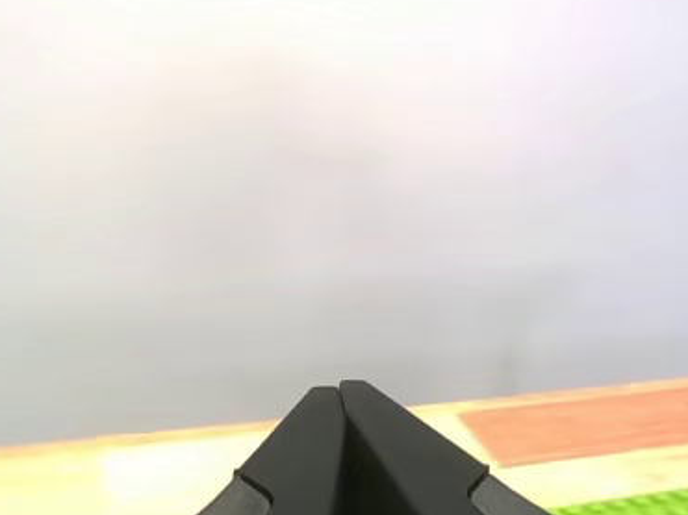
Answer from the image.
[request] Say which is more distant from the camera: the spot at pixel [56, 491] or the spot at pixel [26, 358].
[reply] spot at pixel [26, 358]
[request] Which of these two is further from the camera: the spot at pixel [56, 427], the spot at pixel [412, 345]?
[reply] spot at pixel [412, 345]
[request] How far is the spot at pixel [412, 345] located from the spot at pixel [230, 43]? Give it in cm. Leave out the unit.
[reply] 54.8
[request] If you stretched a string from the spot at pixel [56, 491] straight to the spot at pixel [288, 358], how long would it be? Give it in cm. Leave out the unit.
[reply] 69.1
